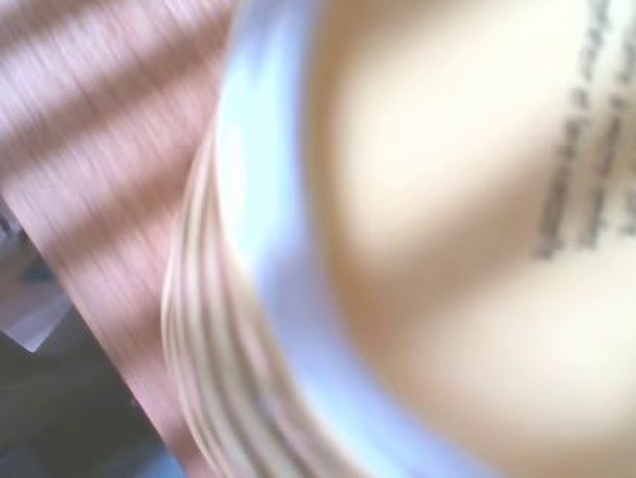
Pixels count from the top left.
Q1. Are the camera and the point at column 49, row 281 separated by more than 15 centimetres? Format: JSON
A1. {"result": true}

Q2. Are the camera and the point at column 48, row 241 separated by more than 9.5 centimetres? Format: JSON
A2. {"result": true}

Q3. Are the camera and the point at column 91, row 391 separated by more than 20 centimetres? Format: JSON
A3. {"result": true}

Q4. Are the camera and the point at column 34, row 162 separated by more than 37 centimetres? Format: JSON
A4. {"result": false}

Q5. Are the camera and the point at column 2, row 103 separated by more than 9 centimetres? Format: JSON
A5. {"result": true}

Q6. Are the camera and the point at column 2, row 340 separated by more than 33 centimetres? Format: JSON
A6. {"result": false}

